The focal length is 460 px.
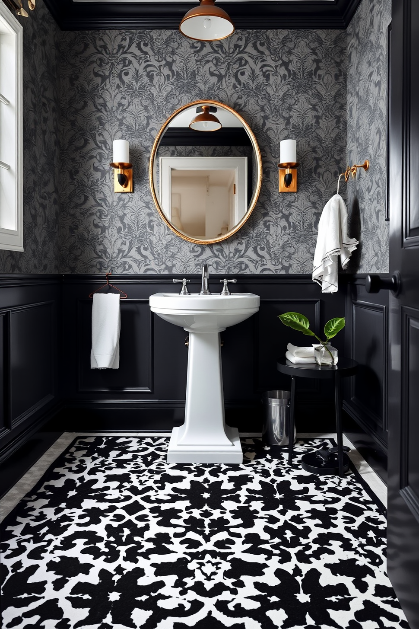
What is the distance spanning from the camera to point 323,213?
263cm

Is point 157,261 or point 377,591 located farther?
point 157,261

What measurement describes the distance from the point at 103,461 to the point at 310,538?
45.7 inches

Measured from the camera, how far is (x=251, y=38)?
2795 millimetres

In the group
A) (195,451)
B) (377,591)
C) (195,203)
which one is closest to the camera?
(377,591)

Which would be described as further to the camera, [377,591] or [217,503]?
[217,503]

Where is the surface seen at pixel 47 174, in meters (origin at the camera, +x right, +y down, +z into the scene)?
(-0.93, -0.80, 2.63)

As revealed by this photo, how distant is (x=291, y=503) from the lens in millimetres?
1942

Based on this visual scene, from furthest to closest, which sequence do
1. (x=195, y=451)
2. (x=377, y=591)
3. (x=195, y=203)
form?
(x=195, y=203) > (x=195, y=451) > (x=377, y=591)

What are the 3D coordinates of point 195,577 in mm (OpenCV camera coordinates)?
(-45, 843, 1472)

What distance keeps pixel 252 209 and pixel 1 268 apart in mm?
1486

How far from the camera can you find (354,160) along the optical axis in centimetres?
266

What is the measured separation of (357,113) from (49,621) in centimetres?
270

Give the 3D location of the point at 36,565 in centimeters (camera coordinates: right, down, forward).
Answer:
(-58, 83, 153)

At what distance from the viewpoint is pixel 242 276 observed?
284 centimetres

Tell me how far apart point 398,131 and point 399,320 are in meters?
0.48

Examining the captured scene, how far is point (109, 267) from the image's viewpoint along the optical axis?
2.88 m

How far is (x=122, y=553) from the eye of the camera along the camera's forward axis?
1.60 m

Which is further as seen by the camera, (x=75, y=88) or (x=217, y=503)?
(x=75, y=88)

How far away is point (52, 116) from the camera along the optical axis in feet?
8.84

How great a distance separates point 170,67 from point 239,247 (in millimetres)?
1163

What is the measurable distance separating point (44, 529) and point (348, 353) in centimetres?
187

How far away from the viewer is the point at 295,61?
280 centimetres
